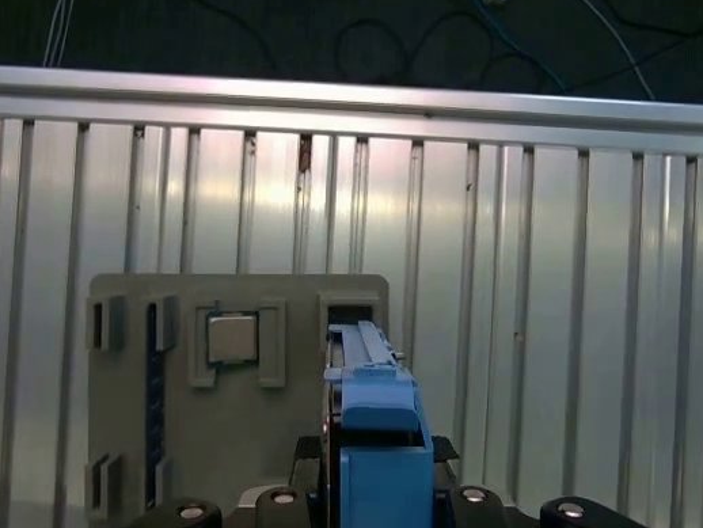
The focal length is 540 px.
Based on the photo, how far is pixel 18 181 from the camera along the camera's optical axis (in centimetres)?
37.3

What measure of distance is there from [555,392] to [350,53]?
3.344ft

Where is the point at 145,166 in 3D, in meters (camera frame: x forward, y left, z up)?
(0.377, 0.147, 0.070)

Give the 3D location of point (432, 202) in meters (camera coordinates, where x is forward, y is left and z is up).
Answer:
(0.385, -0.057, 0.044)

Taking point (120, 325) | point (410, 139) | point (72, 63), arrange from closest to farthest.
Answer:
point (120, 325)
point (410, 139)
point (72, 63)

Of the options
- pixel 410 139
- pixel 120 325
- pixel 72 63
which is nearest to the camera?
pixel 120 325

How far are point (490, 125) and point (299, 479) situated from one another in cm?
31.7

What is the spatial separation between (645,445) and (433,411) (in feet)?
0.504

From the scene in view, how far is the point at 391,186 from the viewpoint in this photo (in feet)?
1.259

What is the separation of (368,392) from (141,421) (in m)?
0.290

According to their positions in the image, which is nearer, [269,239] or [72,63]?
[269,239]

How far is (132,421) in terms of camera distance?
36.6cm

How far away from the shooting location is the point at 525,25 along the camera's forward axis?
1.237m

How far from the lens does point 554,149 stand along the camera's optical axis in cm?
38.9

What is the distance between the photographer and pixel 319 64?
121.4cm

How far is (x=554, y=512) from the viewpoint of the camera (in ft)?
0.370

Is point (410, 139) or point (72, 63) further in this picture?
point (72, 63)

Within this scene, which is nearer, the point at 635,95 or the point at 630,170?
the point at 630,170

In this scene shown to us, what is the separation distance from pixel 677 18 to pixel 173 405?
1.424 metres

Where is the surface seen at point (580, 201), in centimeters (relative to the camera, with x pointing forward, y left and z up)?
(39.3, -16.5, 4.5)

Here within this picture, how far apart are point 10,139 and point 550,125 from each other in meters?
0.389

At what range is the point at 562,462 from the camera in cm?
38.6

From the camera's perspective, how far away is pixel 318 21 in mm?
1216
